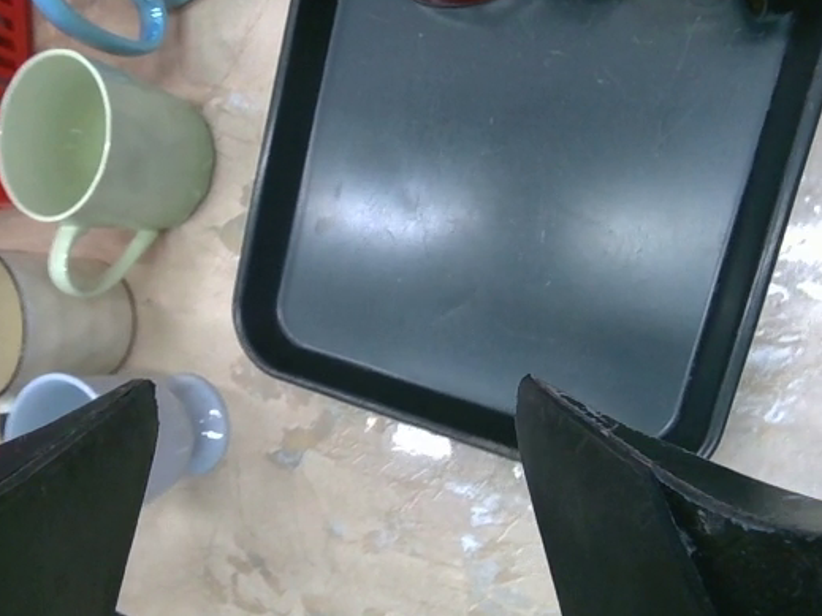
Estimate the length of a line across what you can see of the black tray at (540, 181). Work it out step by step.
Physical size ≈ 23.8 cm
Edge pixels: (265, 144), (777, 246)
Apparent size = √((777 - 265)² + (246 - 144)²) = 522 px
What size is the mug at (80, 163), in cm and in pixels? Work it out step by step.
Physical size ≈ 9.9 cm
Edge pixels: (25, 214), (161, 90)
Apparent size = √((161 - 25)² + (214 - 90)²) = 184 px
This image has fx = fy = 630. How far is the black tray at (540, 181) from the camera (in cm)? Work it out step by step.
Depth = focal length · physical size / apparent size = 630 · 23.8 / 522 = 28.7 cm
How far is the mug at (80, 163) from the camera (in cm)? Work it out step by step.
Depth = focal length · physical size / apparent size = 630 · 9.9 / 184 = 33.9 cm
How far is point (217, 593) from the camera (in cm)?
38.8
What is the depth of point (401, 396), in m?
0.316
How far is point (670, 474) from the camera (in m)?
0.087
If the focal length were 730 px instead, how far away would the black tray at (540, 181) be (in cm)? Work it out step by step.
Depth = focal length · physical size / apparent size = 730 · 23.8 / 522 = 33.3 cm
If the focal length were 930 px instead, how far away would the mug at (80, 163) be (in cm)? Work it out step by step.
Depth = focal length · physical size / apparent size = 930 · 9.9 / 184 = 50.0 cm
